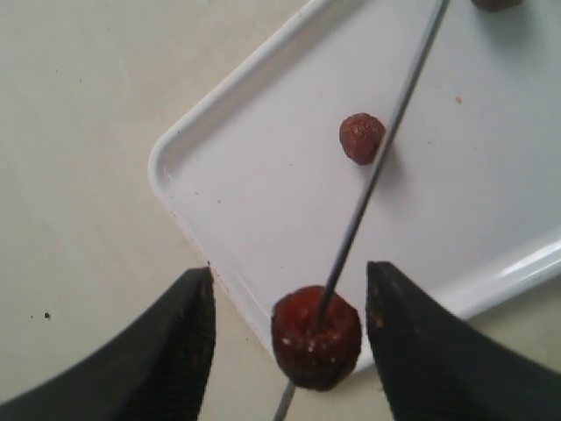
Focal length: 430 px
Is the thin metal skewer at column 365, row 196 left or right of the fingertips from this viewpoint? Answer: right
In the photo, do the fingertips sit to the right or to the left of the white tray at column 254, row 175? Answer: right
